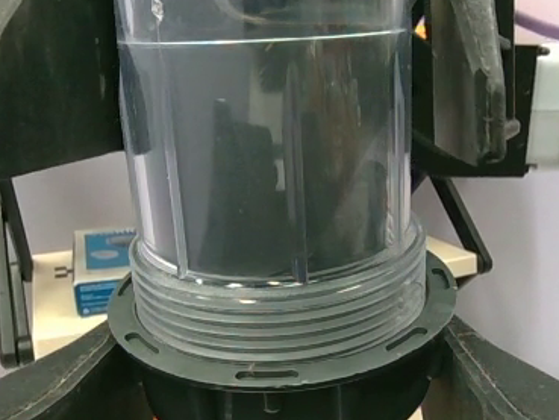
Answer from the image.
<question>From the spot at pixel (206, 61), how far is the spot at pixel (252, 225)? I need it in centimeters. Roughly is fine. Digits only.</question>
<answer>3</answer>
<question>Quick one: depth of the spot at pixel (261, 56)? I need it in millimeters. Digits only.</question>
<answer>91</answer>
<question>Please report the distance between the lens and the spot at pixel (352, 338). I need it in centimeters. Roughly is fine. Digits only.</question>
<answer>10</answer>
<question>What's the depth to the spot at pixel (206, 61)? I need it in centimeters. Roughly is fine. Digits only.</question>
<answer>9</answer>
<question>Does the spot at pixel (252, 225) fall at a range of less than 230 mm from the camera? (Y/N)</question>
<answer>Y</answer>
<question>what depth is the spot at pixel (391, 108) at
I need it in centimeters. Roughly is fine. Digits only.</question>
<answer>10</answer>
